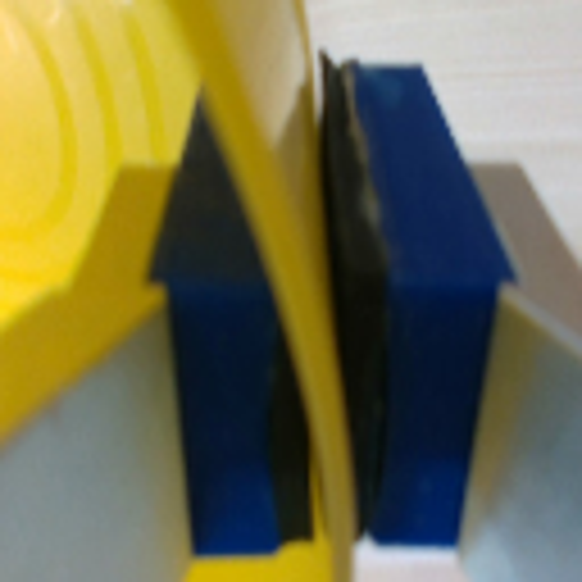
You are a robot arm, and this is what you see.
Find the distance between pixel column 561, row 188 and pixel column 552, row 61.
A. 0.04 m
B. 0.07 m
A. 0.04 m
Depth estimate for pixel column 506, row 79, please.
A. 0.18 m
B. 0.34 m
A. 0.18 m
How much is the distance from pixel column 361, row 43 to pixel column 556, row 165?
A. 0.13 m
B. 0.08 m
B. 0.08 m
